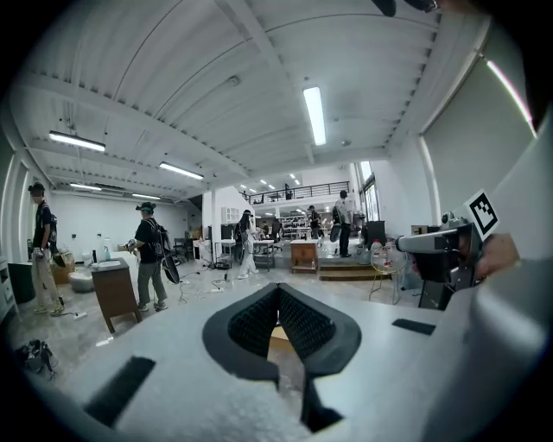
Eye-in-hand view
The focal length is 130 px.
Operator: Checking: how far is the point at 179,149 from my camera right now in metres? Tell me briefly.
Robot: Close to 2.25 m.
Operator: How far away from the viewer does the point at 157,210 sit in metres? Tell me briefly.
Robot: Roughly 4.38 m.
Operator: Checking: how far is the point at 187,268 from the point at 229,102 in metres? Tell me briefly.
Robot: About 4.20 m.
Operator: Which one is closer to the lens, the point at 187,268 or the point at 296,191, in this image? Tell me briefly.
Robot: The point at 187,268 is nearer.
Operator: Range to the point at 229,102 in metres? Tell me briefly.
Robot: Approximately 1.40 m.
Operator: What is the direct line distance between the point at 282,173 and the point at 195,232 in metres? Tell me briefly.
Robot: I'd say 3.98 m.
